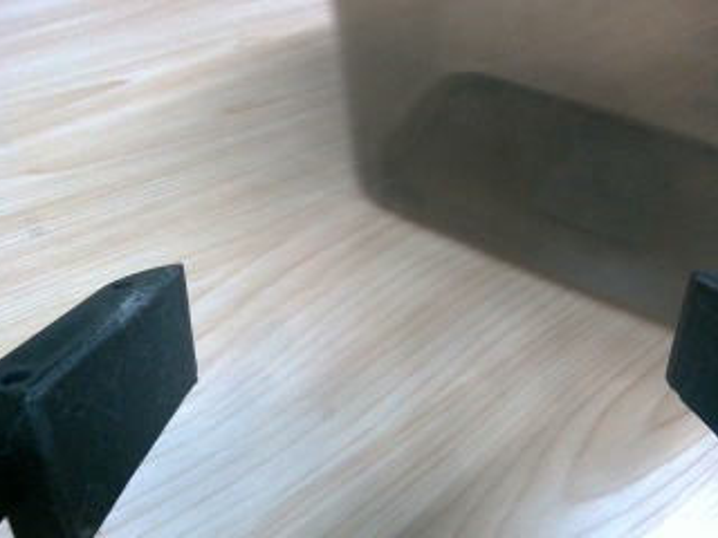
What's the distance from my viewpoint to the smoky translucent wall at (606,169)?
Roughly 8.9 in from the viewpoint.
Which of point (393,23) and point (328,418) is at the greater distance from the camera?
Point (393,23) sits farther back.
Say the depth of point (380,216).
Around 8.2 in.
Point (346,422) or point (137,332): which one is nearer the camera?
It's point (137,332).
What's the camera's distance to point (402,478)?
The depth is 5.6 in.
